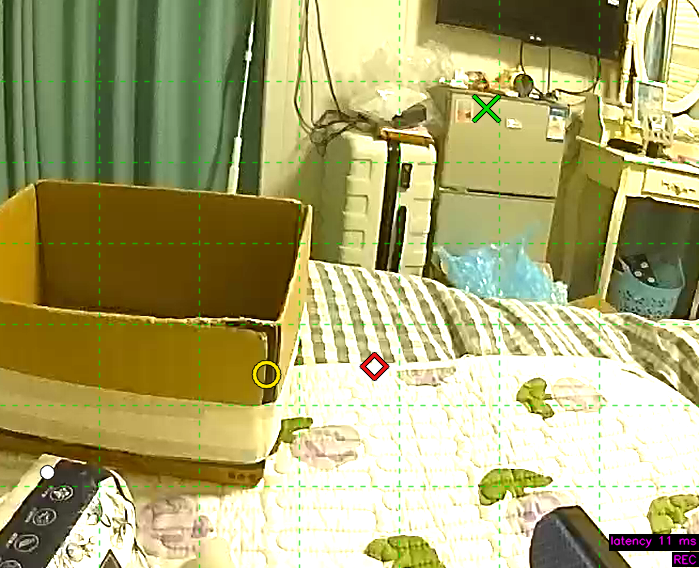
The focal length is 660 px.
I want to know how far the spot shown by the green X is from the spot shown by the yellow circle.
172.1 cm.
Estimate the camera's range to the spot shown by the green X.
188.6 cm.
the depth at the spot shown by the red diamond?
49.0 cm.
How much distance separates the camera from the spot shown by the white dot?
25.4 cm.
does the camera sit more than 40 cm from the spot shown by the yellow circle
No.
